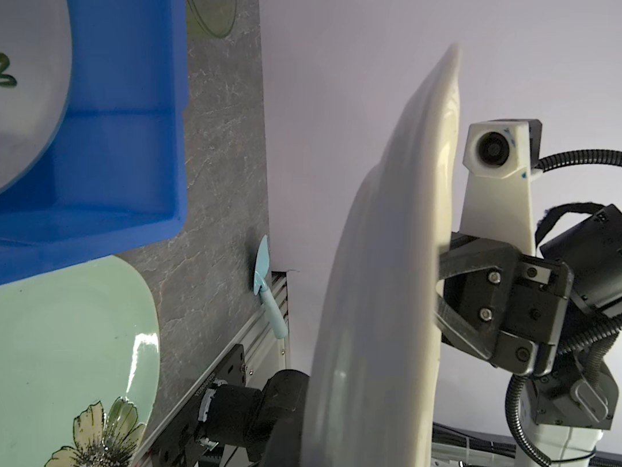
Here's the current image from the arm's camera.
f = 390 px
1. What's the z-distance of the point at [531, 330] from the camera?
23.0cm.
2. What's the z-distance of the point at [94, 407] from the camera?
30.9cm.
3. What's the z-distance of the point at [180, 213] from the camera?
25.4cm.
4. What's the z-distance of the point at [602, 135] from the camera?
58.6cm.
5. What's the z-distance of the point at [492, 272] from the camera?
23.0cm.
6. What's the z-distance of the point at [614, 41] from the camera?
55.1cm.
